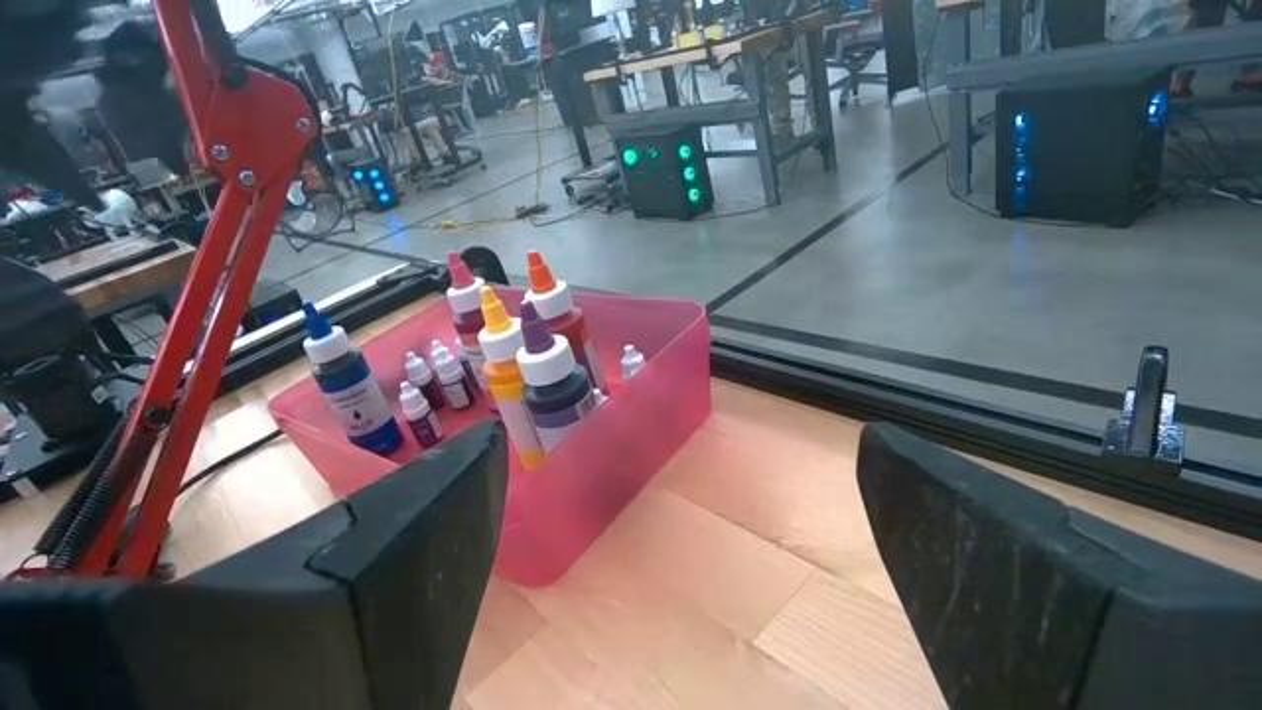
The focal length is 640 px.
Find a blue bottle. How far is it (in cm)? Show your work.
Location: (340, 365)
Endpoints: (322, 392), (367, 367)
Size in pixels = sqrt((367 - 322)**2 + (392 - 367)**2) = 51 px
Physical size ~ 3.1 cm
Distance from the camera = focal length * physical size / size in pixels = 640 * 3.1 / 51 = 38.9 cm
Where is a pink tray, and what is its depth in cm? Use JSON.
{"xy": [566, 496], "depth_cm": 30.4}
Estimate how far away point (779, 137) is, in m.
2.988
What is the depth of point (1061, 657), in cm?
6.4
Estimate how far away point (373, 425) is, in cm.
41.4
